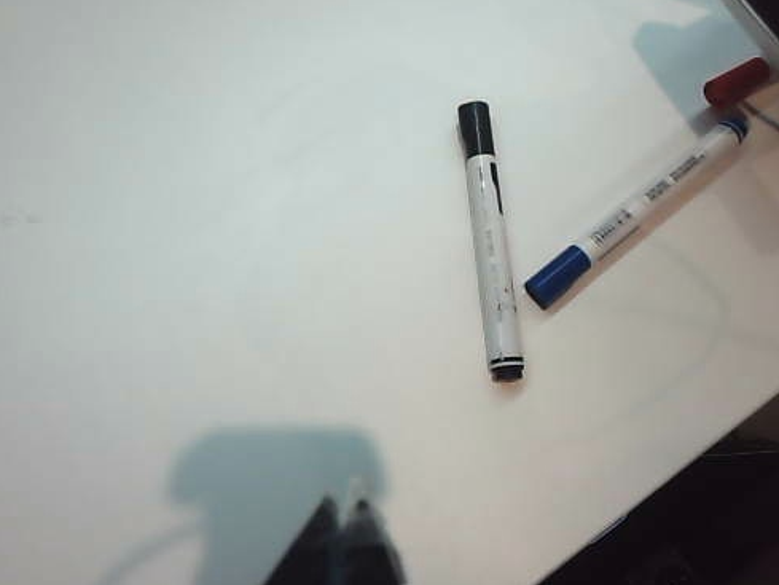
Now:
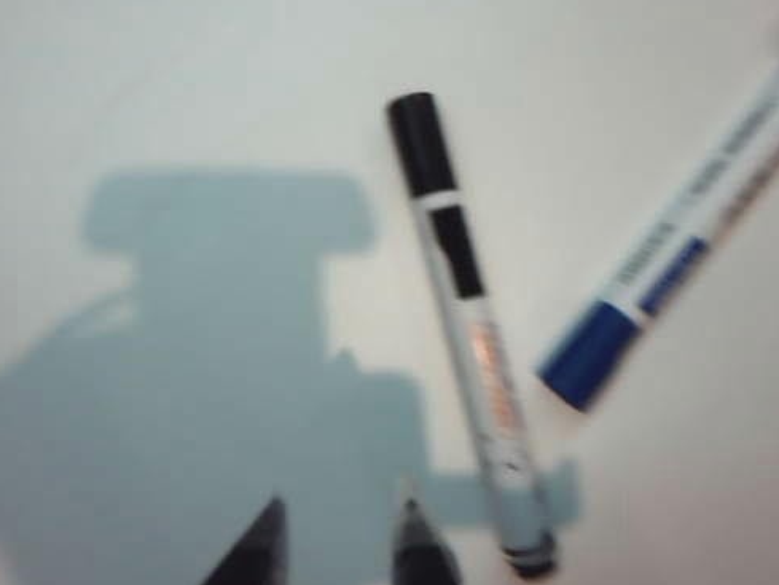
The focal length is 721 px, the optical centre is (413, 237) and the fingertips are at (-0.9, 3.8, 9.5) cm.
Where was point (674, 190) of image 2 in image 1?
[634, 194]
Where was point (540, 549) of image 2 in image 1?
[515, 359]
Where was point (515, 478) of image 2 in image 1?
[504, 315]
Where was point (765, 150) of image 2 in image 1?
[693, 180]
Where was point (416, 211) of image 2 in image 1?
[468, 165]
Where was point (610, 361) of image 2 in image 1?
[572, 282]
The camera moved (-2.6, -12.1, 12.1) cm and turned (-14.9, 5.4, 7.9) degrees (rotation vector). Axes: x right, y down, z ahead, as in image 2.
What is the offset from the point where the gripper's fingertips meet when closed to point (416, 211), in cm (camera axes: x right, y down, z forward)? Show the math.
In image 1: (468, 165)
Lens distortion: small
Corrected for the turn = (468, 165) rotated by (14.9, -5.4, -7.9) degrees = (377, -36)
Parallax in y = -36 - 211 = -247 px
Pixels from centre = -36 - 237 = -273 px
Depth = (focal length * move down - pixels from centre * move ahead) / parallax = (721 * (-12.1) - (-273) * 12.1) / (-247) = (-8724.1 - (-3303.3)) / (-247) = -5420.8 / (-247) = 21.9 cm
Right of the camera = (x - centre x) * depth / focal length = (416 - 413) * 21.9 / 721 = 0.1 cm
Down from the camera = (y - centre y) * depth / focal length = (211 - 237) * 21.9 / 721 = -0.8 cm
Offset = (right, down, depth) - fingertips = (0.1, -0.8, 21.9) - (-0.9, 3.8, 9.5) = (1.0, -4.6, 12.4) cm
Would closing now pinch that exact spot? no
